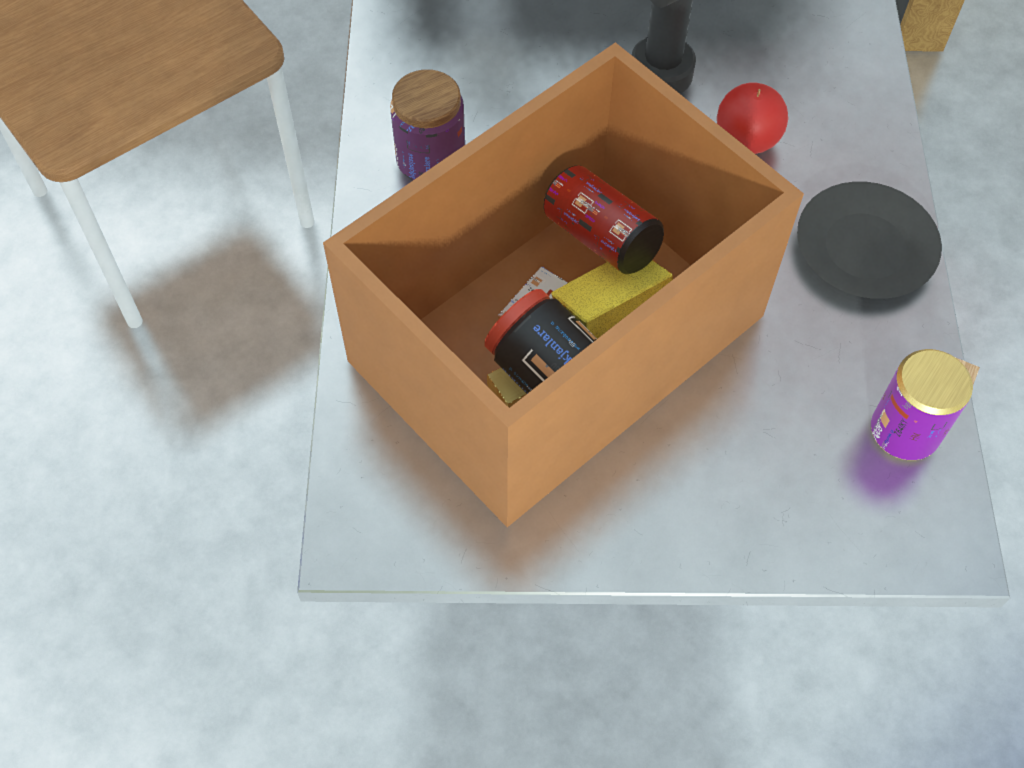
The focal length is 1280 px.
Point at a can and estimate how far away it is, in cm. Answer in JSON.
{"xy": [603, 219], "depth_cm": 131.1}
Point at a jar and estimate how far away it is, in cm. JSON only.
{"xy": [426, 120], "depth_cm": 141.1}
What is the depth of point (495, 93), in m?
1.577
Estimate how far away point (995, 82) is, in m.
2.687
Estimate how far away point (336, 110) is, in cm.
263.8
